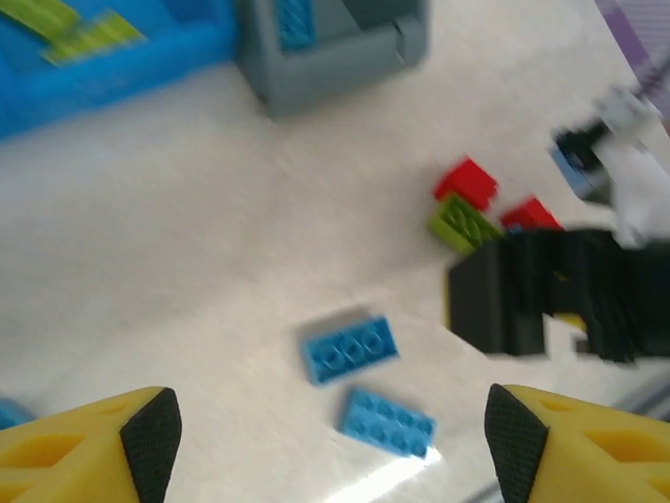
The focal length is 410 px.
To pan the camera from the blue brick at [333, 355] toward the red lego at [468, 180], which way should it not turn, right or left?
Left.
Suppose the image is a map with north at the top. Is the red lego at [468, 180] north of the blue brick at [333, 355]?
Yes.
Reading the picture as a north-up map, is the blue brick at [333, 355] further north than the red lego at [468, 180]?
No.
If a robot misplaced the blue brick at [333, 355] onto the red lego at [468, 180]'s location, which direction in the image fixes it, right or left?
Left.
